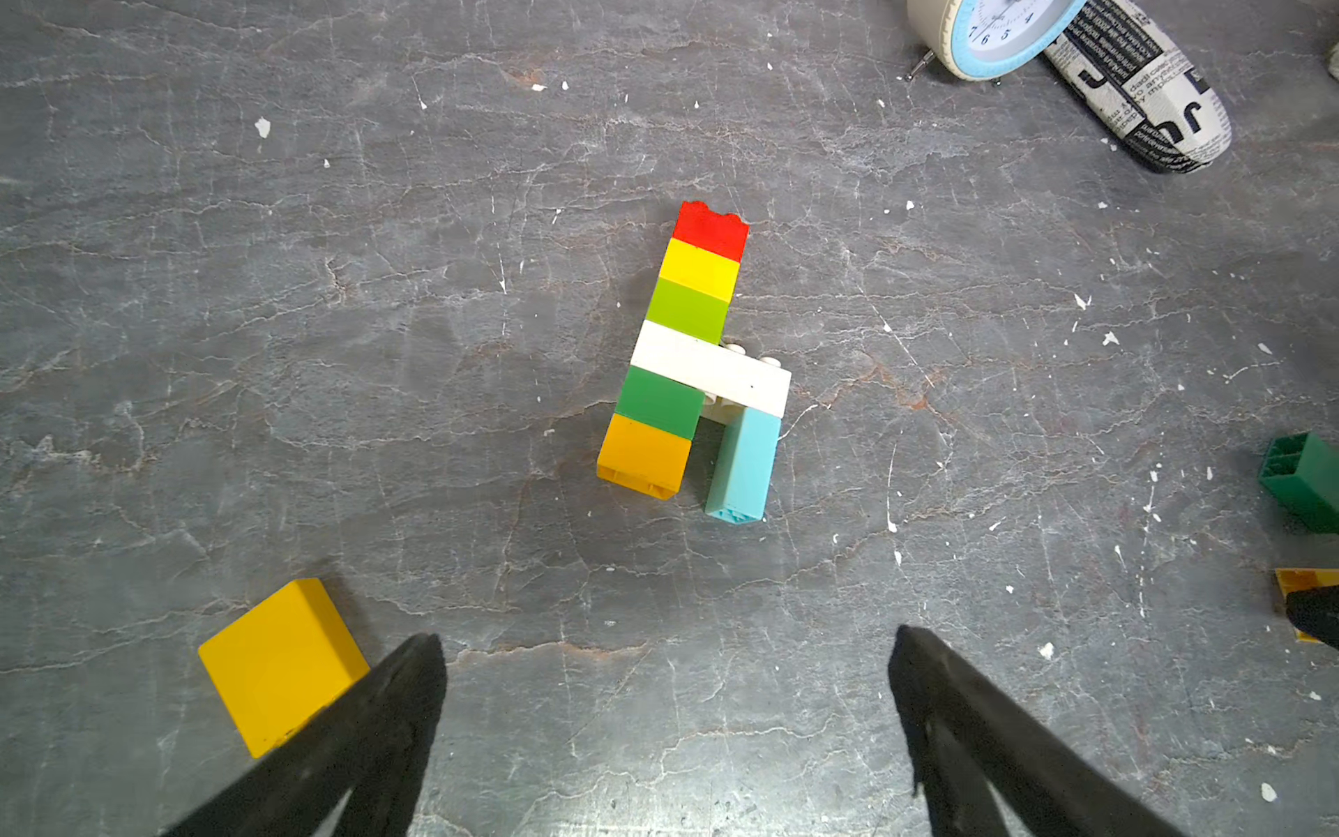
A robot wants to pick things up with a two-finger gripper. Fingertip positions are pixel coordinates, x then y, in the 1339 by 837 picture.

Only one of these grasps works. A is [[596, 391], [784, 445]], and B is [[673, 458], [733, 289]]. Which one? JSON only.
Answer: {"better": "A", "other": "too_narrow"}

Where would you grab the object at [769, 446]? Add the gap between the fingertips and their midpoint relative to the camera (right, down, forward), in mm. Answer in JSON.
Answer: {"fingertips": [[616, 333], [792, 397]], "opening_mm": 85, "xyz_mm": [17, -15, 213]}

